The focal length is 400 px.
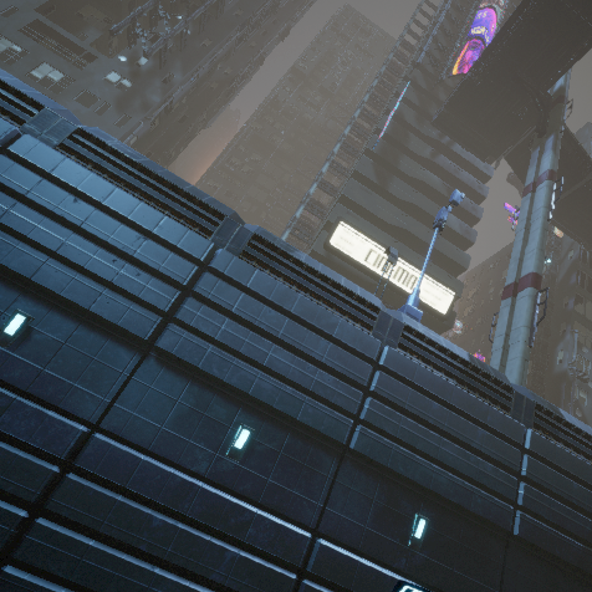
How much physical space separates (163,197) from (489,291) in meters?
45.0

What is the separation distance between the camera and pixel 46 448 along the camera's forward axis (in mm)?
8698

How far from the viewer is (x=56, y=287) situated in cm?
1022

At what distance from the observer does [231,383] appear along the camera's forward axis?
10.5 m

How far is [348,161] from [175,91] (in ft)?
67.9

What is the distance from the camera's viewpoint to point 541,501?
12002 millimetres

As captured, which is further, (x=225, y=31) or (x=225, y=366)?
(x=225, y=31)

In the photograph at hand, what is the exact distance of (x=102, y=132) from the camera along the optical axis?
44.9 feet

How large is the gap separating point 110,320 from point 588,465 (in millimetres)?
16366

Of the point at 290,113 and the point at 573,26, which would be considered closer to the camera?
the point at 573,26

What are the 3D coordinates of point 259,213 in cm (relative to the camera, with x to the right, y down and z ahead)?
(-540, -1224, 6212)

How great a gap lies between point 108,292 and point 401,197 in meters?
27.3

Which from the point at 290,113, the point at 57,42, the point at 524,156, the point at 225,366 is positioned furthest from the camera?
the point at 290,113

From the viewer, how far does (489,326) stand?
44.0 metres

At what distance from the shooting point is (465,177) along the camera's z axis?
1456 inches

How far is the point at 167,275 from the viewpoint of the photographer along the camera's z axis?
37.0 feet

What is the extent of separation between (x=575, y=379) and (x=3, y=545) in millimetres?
34999

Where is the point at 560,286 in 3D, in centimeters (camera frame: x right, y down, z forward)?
(2522, -79, 3679)

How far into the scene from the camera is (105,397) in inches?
381

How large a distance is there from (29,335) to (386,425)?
961 cm

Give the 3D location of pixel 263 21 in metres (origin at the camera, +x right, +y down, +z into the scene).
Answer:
(-3.32, -28.71, 45.05)

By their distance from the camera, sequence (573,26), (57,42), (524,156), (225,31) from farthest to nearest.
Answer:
(225,31) → (524,156) → (57,42) → (573,26)
